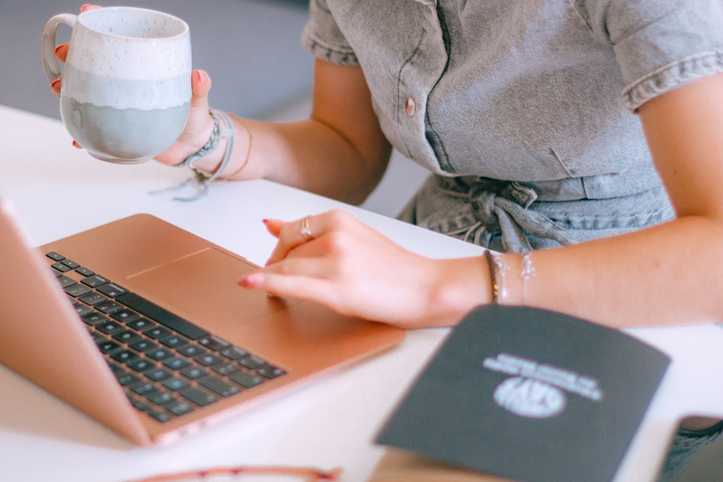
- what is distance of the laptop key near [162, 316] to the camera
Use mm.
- The depth is 815 millimeters.
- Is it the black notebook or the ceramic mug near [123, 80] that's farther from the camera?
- The ceramic mug sits farther back.
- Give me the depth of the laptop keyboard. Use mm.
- Roughly 781 millimeters from the viewpoint.
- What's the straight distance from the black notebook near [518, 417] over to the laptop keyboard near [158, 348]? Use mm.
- They're about 239 millimeters apart.
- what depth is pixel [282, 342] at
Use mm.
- Its depth is about 801 millimeters.
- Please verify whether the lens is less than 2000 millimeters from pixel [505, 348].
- Yes
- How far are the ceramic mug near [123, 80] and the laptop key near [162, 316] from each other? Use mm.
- Around 170 millimeters.
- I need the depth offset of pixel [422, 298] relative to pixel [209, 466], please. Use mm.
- 116 millimeters, approximately.
